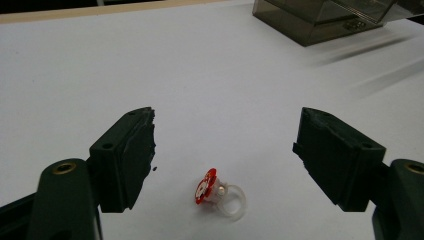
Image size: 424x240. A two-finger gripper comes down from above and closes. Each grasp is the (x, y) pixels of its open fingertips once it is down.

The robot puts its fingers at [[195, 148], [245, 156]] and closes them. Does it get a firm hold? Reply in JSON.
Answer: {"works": false, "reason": "misses"}

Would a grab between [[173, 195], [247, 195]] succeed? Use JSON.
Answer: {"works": true}

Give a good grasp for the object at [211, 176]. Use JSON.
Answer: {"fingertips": [[183, 184], [241, 197]]}

